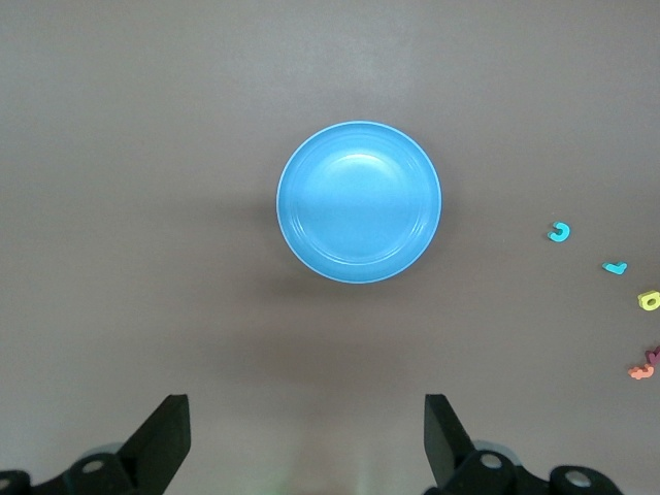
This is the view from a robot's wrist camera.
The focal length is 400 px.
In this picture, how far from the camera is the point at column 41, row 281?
53.7 cm
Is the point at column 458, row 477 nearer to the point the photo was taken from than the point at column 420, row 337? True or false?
true
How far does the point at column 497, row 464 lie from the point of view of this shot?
10.1 cm
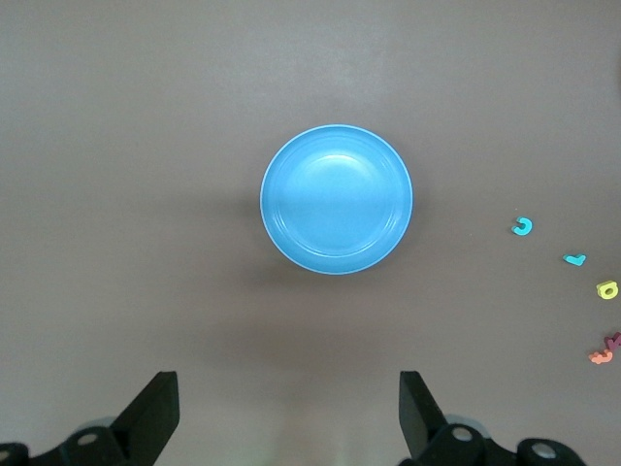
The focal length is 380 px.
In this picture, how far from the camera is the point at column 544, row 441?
9.7 cm
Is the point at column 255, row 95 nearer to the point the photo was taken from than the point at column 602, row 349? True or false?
true
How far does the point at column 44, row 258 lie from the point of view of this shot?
53.7 cm
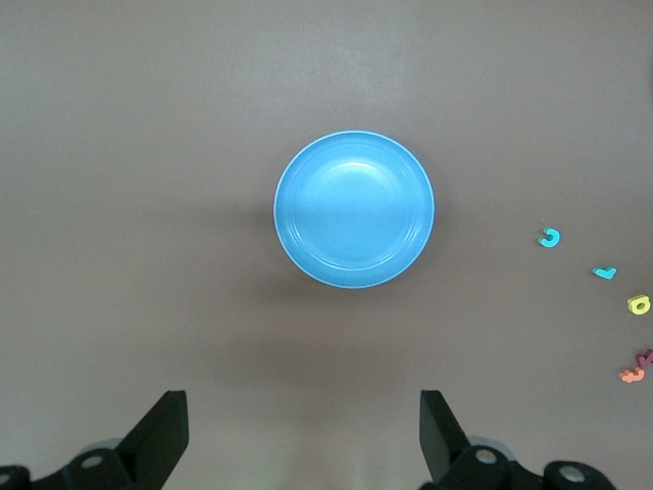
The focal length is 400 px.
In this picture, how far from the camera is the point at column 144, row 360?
57.4 cm
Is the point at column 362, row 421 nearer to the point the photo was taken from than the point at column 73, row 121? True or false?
false
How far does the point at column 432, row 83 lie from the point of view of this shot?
46.9 cm
